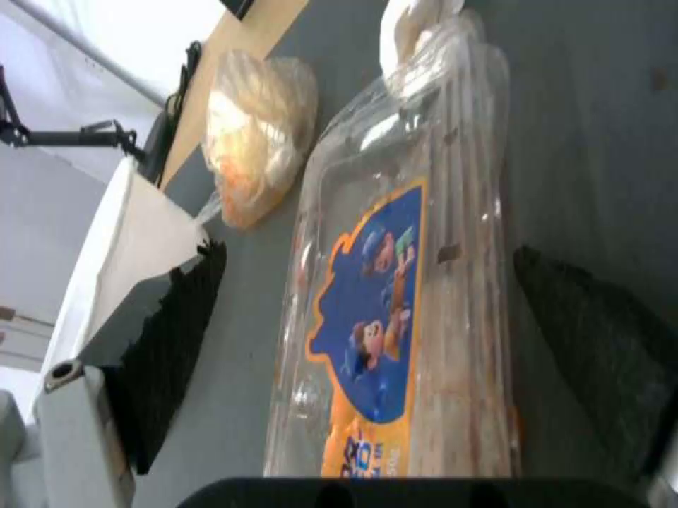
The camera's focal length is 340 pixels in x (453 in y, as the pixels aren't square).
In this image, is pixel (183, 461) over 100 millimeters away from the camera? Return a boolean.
true
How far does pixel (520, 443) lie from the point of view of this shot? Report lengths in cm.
I'd estimate 11.5 centimeters.
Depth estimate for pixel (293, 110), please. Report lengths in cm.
I'd say 24.6 centimeters.
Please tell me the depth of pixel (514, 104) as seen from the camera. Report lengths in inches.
5.9 inches, roughly.
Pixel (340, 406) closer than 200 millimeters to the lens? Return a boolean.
true
